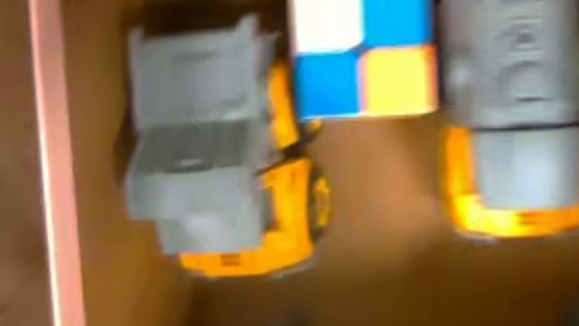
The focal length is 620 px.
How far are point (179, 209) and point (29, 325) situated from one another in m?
0.15

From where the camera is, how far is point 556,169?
0.662 ft

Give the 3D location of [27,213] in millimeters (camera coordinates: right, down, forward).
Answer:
(-123, 23, 333)

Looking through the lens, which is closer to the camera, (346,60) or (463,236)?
(346,60)

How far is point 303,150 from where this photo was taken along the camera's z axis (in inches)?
11.11

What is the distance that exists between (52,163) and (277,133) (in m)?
0.07

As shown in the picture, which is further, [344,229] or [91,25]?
[344,229]

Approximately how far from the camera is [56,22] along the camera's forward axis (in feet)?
0.69

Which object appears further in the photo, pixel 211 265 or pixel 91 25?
pixel 211 265

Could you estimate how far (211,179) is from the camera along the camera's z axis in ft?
0.73

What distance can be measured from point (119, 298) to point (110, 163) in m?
0.05

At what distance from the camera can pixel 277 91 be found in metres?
0.24

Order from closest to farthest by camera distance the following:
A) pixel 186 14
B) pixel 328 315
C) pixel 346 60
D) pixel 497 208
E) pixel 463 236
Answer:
pixel 497 208
pixel 346 60
pixel 186 14
pixel 463 236
pixel 328 315

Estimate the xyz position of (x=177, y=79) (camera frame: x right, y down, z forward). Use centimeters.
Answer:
(-3.9, -3.1, 23.6)

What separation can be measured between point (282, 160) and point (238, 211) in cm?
3.5

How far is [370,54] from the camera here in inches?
9.04

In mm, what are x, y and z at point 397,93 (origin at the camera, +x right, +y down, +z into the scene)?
(41, -26, 229)

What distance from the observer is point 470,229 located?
24.6cm

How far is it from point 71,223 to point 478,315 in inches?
6.86

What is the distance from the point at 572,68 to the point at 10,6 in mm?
263

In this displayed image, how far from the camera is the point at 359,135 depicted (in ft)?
0.93

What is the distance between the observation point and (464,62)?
20.7cm

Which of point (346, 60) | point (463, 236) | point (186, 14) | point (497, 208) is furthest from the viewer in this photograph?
point (463, 236)
